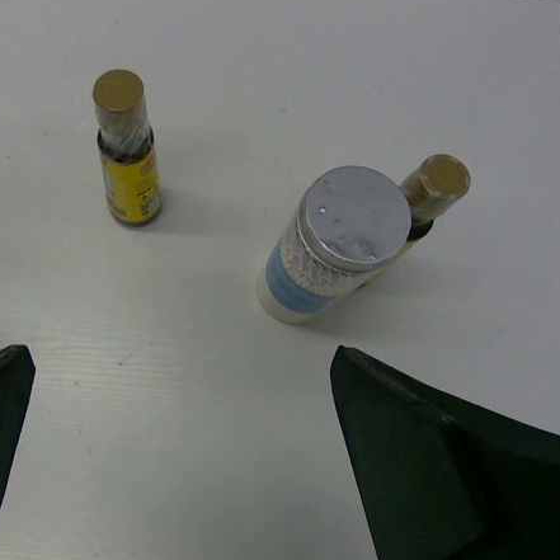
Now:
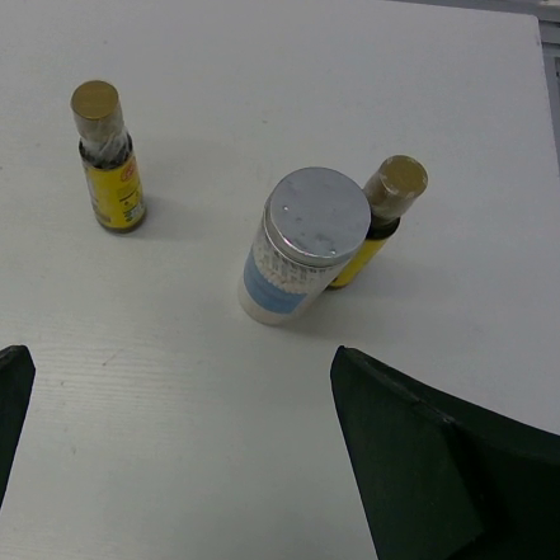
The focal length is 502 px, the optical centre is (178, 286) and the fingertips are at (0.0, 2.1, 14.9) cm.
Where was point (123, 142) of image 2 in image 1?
[145, 135]
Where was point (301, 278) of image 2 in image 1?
[332, 281]
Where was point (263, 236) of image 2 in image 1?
[294, 237]
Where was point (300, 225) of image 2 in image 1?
[338, 228]
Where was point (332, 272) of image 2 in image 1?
[365, 276]
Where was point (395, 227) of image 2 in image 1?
[428, 228]
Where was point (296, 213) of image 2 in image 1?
[333, 216]
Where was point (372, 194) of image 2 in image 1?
[410, 195]
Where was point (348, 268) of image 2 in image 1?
[380, 270]
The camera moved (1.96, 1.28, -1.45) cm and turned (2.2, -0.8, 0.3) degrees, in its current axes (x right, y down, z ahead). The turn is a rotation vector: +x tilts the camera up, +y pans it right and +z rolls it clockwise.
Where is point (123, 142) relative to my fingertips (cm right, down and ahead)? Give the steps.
Same point in image 1: (145, 135)
Lens distortion: small
Without the rotation = (145, 135) rotated by (-2.2, 0.8, -0.3) degrees = (152, 156)
Parallax in x = 152 − 123 = 29 px
Pixels from centre = 152 − 178 = -26 px
Depth = (focal length × move right − pixels from centre × move ahead) ÷ parallax = (502 × 1.96 − (-26) × (-1.45)) ÷ 29 = (983.92 − 37.7) ÷ 29 = 946.22 ÷ 29 = 32.6 cm
Right of the camera = (x − centre x) × depth ÷ focal length = (123 − 178) × 32.6 ÷ 502 = -3.6 cm
Down from the camera = (y − centre y) × depth ÷ focal length = (142 − 286) × 32.6 ÷ 502 = -9.4 cm
From the fingertips = (right, down, depth) − fingertips = (-3.6, -9.4, 32.6) − (0.0, 2.1, 14.9) = (-3.6, -11.5, 17.7) cm
Between the fingers? no
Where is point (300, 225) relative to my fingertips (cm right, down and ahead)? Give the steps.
Same point in image 1: (338, 228)
Lens distortion: small
Without the rotation = (338, 228) rotated by (-2.2, 0.8, -0.3) degrees = (345, 246)
Parallax in x = 345 − 300 = 45 px
Pixels from centre = 345 − 178 = 167 px
Depth = (focal length × move right − pixels from centre × move ahead) ÷ parallax = (502 × 1.96 − 167 × (-1.45)) ÷ 45 = (983.92 − (-242.15)) ÷ 45 = 1226.07 ÷ 45 = 27.2 cm
Right of the camera = (x − centre x) × depth ÷ focal length = (300 − 178) × 27.2 ÷ 502 = 6.6 cm
Down from the camera = (y − centre y) × depth ÷ focal length = (225 − 286) × 27.2 ÷ 502 = -3.3 cm
From the fingertips = (right, down, depth) − fingertips = (6.6, -3.3, 27.2) − (0.0, 2.1, 14.9) = (6.6, -5.4, 12.3) cm
Between the fingers? no
